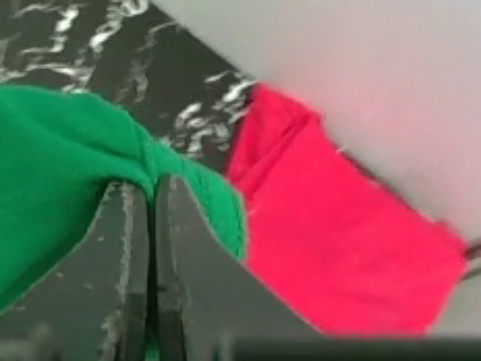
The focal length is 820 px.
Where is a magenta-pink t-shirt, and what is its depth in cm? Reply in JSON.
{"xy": [341, 225], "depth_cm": 70.7}
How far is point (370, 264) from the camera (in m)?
0.70
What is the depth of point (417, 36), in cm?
67.6
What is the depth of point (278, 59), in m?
0.76
